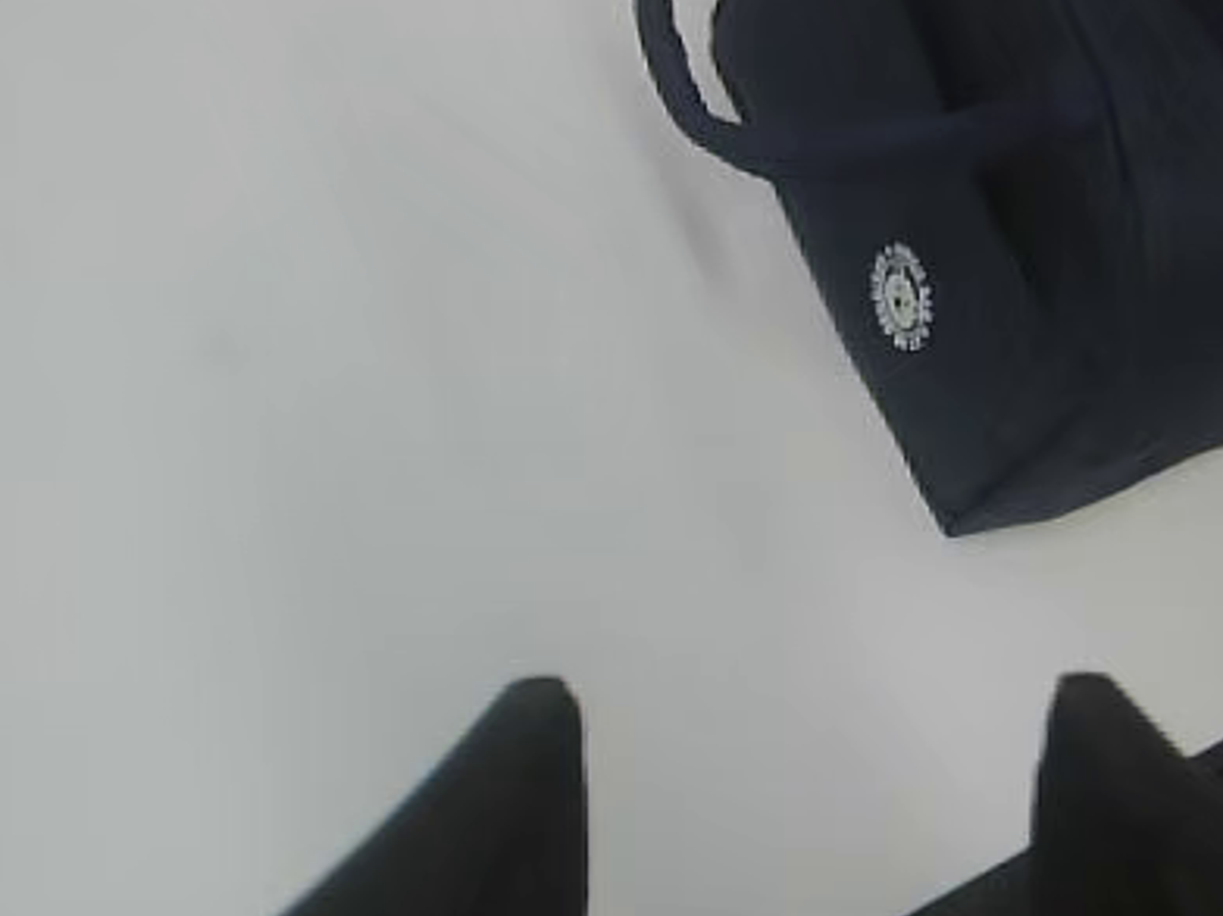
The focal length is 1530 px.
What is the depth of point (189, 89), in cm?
58.0
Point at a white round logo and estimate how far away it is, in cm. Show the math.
Location: (899, 289)
Opposite edges: (895, 246), (910, 351)
Apparent size = √((910 − 895)² + (351 − 246)²) = 106 px
True size ≈ 3.5 cm
Distance = focal length × true size / apparent size = 1530 × 3.5 / 106 = 50.5 cm
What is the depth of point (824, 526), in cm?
53.5
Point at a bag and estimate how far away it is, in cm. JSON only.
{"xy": [1086, 79], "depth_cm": 38.7}
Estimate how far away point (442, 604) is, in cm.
51.3
